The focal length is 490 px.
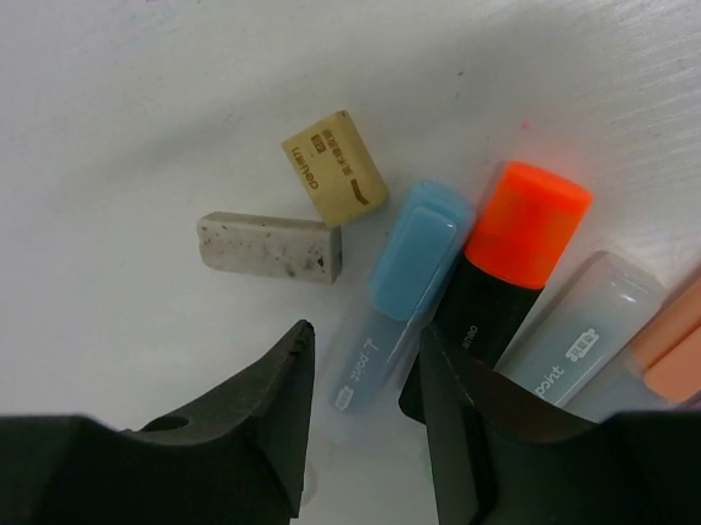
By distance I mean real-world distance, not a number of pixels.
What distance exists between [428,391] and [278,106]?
104 mm

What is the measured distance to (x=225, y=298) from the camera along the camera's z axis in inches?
8.04

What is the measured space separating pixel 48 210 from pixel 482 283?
7.52 inches

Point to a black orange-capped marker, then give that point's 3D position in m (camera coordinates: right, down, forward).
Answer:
(528, 223), at (0.051, -0.011, 0.136)

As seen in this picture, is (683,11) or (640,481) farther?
(683,11)

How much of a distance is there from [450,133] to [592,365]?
85mm

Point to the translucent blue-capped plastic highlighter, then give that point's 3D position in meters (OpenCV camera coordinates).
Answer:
(405, 260), at (0.017, -0.001, 0.153)

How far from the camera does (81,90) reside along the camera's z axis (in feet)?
0.615

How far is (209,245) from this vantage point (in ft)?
0.604

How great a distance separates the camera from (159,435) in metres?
0.041

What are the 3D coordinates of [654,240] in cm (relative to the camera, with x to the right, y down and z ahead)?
(9.1, -0.7, 13.9)

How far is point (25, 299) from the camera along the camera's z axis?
25.0 cm

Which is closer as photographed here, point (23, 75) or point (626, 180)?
point (626, 180)

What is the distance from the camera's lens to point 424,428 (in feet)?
0.646

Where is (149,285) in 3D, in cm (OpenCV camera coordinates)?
(-8.8, 1.0, 21.7)

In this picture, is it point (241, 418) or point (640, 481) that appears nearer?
point (640, 481)

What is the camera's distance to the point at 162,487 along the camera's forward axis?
1.88 inches

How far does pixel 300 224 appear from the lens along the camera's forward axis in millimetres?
173

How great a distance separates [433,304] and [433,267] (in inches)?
0.75
